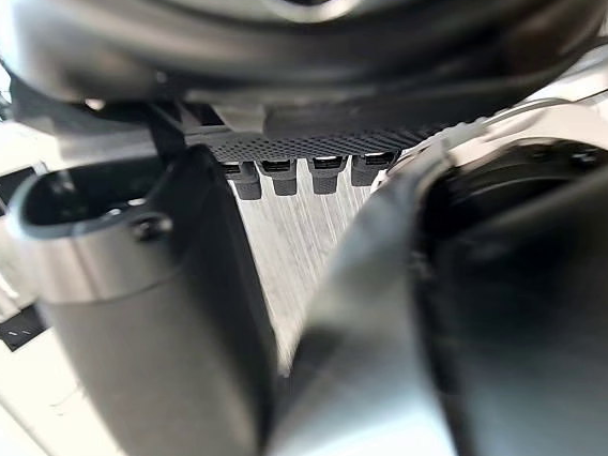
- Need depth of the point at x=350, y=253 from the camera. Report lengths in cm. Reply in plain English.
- The estimated depth of the point at x=350, y=253 from the camera is 10.5 cm.
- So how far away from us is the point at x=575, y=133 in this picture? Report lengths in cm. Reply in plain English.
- Along the camera's viewing axis, the point at x=575, y=133 is 16.0 cm out.
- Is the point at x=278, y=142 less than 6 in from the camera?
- Yes
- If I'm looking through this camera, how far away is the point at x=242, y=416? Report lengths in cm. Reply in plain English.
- The point at x=242, y=416 is at a depth of 6.2 cm.
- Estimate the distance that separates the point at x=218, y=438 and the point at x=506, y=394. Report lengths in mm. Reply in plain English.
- The point at x=218, y=438 and the point at x=506, y=394 are 55 mm apart.
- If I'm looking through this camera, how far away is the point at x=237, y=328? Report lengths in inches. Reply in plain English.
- The camera sees the point at x=237, y=328 at a depth of 2.4 in.
